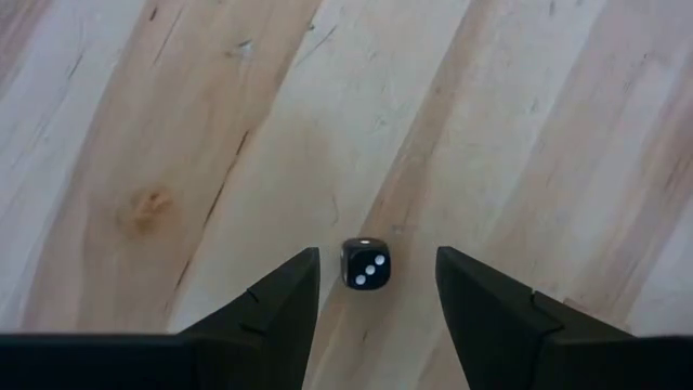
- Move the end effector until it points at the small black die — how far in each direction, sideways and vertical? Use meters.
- 0.006 meters to the left; 0.003 meters up
